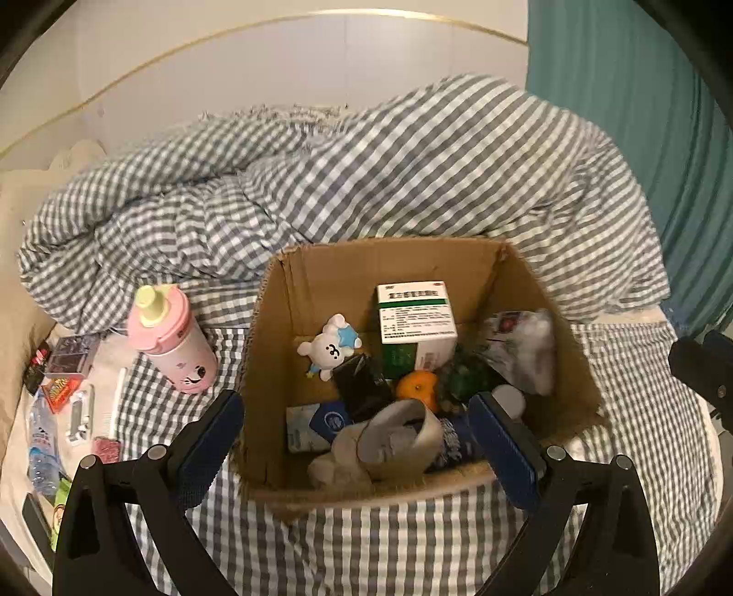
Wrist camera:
> What distance separates pixel column 181, row 202 from the camera?
[A] 22.0 cm
[B] 32.2 cm
[C] 47.3 cm
[D] 69.4 cm
[B]
> Depth estimate for pixel column 223, row 269, please.
[A] 148.4 cm
[B] 68.2 cm
[C] 31.3 cm
[D] 14.4 cm
[C]
> how far away is pixel column 444, row 297 from the camera in this shot
[A] 44.0 cm
[B] 29.3 cm
[B]
> Now find how far pixel column 444, row 297 is from pixel column 511, row 208.
[A] 5.8 cm
[B] 13.9 cm
[C] 9.0 cm
[D] 3.7 cm
[B]
> what is distance of pixel column 150, row 254 to the camera
[A] 32.1 cm
[B] 15.7 cm
[A]
> Can you tell how far pixel column 511, row 208 is from the camera?
[A] 53.9 cm
[B] 28.0 cm
[B]
> How far from the camera would you say pixel column 150, row 202 is?
[A] 30.5 cm
[B] 15.1 cm
[C] 7.5 cm
[A]
> Estimate the distance from the camera to pixel column 514, row 308.
[A] 28.3 cm
[B] 17.2 cm
[C] 76.6 cm
[D] 46.5 cm
[A]
